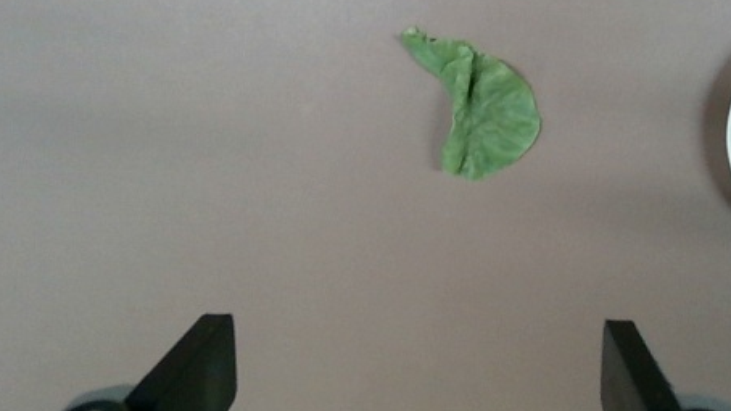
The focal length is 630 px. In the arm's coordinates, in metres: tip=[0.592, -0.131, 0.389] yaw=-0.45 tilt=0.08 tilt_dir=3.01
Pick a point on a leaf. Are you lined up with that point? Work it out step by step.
Leaf: pixel (495, 123)
Where the gripper would land: (480, 136)
Offset right in the image ≈ 0.013 m
Offset up in the image ≈ 0.012 m
Image right, in the arm's axes = (cos(yaw), sin(yaw)) = (cos(-0.45), sin(-0.45)) = (0.900, -0.435)
Image up, in the arm's axes = (-sin(yaw), cos(yaw)) = (0.435, 0.900)
Move = offset right × image right + offset up × image up = 0.013 × (0.900, -0.435) + 0.012 × (0.435, 0.900) = (0.017, 0.005) m
Target = tip + move = (0.592, -0.131) + (0.017, 0.005) = (0.609, -0.126) m
Length of the move = √(0.017² + 0.005²) = 0.018 m
Lined up (within 0.02 m)? 0.018 < 0.02, so yes
